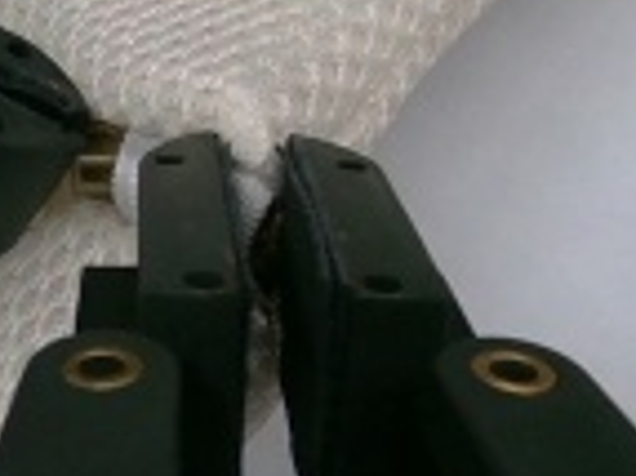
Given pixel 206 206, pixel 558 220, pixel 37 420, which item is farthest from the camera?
pixel 558 220

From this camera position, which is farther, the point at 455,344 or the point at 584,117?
the point at 584,117

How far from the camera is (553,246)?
6.65 inches

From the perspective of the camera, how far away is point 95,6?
0.115 metres

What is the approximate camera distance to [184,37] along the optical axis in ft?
0.355

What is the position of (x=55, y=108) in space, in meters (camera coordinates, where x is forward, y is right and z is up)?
(0.097, -0.027, 0.013)

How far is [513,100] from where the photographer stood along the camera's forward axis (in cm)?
18.4

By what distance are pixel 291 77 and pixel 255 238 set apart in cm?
1.8

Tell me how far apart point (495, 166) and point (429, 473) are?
107 millimetres

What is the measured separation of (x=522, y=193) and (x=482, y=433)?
113 mm

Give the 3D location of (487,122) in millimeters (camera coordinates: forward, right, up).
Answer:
(181, 30, 21)

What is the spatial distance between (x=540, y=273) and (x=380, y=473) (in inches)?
3.67

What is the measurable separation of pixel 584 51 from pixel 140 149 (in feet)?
0.381

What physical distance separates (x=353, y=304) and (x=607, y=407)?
1.8 cm

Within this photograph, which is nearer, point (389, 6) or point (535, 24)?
point (389, 6)

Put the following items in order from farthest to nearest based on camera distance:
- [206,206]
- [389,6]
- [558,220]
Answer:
[558,220]
[389,6]
[206,206]

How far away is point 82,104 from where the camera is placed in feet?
0.326

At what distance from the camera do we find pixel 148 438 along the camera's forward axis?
61 mm

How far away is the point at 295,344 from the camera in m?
0.090

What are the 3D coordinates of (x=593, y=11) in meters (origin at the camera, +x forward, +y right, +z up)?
(0.196, 0.053, 0.045)

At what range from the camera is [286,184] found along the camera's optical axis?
0.307 feet

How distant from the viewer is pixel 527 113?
183 millimetres
